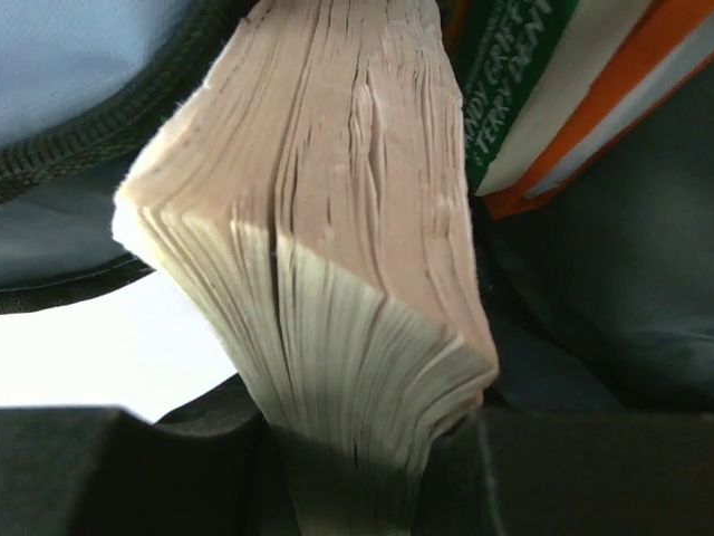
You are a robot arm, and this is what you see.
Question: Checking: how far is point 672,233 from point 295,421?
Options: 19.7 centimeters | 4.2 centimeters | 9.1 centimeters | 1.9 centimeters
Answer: 19.7 centimeters

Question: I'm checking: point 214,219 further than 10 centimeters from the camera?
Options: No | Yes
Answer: No

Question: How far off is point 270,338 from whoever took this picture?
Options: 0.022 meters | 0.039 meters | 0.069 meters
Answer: 0.069 meters

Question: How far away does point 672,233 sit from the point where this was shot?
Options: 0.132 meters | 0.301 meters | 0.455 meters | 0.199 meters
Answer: 0.199 meters

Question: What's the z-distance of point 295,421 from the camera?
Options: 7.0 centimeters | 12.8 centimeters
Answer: 7.0 centimeters

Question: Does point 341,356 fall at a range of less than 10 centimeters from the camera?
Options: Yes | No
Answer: Yes

